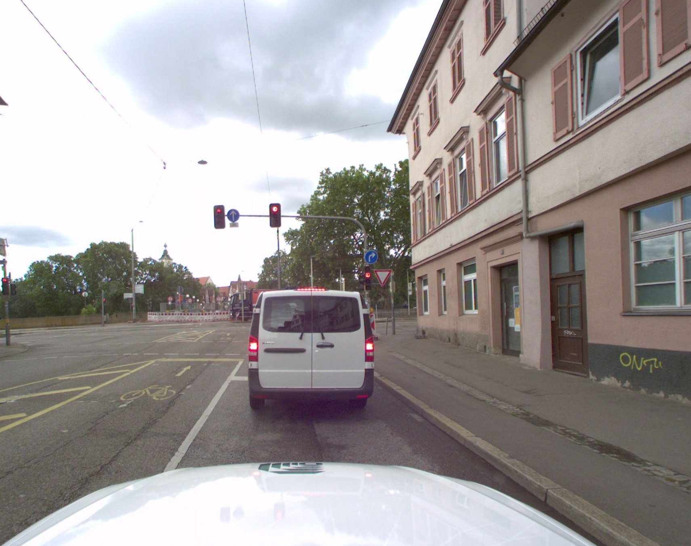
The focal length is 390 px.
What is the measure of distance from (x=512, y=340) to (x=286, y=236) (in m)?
36.4

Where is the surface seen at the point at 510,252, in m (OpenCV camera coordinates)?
(4.17, -0.46, 11.13)

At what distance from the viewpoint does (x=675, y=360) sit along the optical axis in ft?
21.9

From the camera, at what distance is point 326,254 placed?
140ft

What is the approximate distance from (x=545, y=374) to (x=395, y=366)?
10.4ft

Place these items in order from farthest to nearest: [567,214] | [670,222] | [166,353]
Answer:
[166,353], [567,214], [670,222]

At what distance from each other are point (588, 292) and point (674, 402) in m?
2.49

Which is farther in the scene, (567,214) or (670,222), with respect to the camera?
(567,214)

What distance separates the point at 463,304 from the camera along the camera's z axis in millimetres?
14705

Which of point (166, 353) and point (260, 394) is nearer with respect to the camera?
point (260, 394)

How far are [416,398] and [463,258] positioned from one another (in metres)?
8.60

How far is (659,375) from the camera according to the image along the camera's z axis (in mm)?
6925

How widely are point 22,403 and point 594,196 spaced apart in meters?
10.9

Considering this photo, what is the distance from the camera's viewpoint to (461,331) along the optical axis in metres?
14.4

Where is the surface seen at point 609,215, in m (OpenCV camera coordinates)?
(4.62, -0.95, 8.03)

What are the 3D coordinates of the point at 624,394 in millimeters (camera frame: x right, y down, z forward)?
(4445, 1991, 7024)

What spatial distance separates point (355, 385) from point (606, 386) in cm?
490

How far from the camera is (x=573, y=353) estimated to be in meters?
9.14

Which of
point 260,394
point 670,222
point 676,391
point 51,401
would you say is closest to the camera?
point 260,394

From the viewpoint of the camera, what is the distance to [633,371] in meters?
7.36

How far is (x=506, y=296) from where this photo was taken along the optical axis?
466 inches

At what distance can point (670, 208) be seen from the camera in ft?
23.1

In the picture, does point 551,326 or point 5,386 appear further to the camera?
point 551,326
